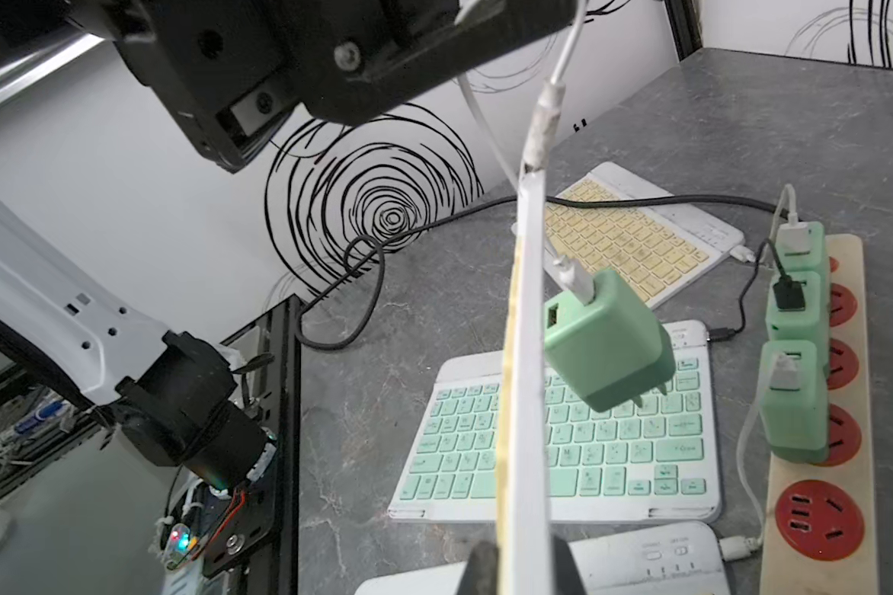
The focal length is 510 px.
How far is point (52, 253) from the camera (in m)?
0.386
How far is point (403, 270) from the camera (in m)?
0.685
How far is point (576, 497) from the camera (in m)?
0.338
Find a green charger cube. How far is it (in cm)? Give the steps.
Pixel: (794, 395)
Edge pixels: (760, 401), (827, 401)
Apparent size = 827 − 760 = 67 px
Real size ≈ 3.1 cm
Depth = focal length × real size / apparent size = 510 × 3.1 / 67 = 23.6 cm
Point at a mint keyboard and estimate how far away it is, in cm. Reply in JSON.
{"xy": [632, 459], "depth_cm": 33.9}
